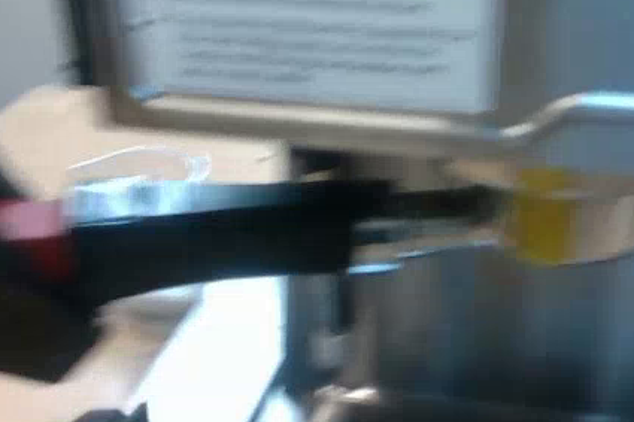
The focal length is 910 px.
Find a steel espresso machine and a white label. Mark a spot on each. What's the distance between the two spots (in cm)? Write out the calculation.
Steel espresso machine: pixel (607, 358), depth ≈ 34.6 cm
White label: pixel (305, 38), depth ≈ 17.6 cm
Offset across the image ≈ 12.2 cm
Depth offset = 34.6 - 17.6 = 17.0 cm
Distance = √(offset across the image² + depth offset²) = √(12.2² + 17.0²) = 20.9 cm
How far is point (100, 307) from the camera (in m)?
0.229
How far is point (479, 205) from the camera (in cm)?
25.8
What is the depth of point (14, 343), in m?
0.219
